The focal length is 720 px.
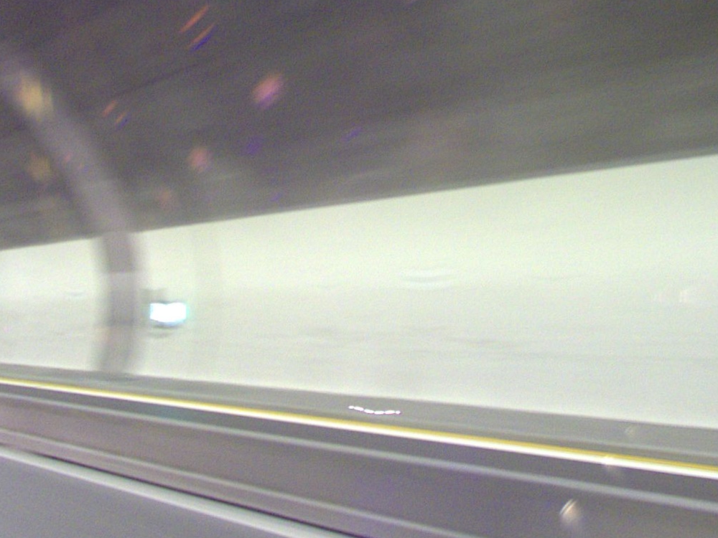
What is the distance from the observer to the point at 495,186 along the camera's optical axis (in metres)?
9.81

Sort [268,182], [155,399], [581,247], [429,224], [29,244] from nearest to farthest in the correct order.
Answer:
[581,247] → [429,224] → [155,399] → [268,182] → [29,244]

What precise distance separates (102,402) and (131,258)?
476 centimetres

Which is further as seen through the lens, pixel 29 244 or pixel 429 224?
pixel 29 244

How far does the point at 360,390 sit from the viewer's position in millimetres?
11029

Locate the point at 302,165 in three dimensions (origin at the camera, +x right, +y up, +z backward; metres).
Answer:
(-0.93, 1.63, -11.63)

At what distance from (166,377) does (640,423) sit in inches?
353

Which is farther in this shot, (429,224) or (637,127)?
(429,224)

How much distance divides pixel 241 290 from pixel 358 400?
390 cm

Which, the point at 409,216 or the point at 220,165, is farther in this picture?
the point at 220,165

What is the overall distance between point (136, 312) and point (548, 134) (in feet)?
32.0

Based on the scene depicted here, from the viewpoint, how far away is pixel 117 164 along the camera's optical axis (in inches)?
565

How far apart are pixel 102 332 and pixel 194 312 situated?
130 inches

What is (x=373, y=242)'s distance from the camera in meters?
11.2

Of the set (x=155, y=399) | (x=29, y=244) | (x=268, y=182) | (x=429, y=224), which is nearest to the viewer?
(x=429, y=224)

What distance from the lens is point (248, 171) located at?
487 inches

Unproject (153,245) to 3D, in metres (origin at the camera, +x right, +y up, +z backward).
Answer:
(-4.30, 0.47, -14.77)

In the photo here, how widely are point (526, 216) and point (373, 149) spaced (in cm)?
251

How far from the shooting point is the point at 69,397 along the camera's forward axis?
11.6 meters

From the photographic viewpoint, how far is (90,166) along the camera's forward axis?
14.8 meters

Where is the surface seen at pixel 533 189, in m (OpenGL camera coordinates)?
(2.26, 1.00, -9.50)

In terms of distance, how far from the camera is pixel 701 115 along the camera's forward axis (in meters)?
8.09

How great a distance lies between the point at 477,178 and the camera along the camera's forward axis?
9.91m
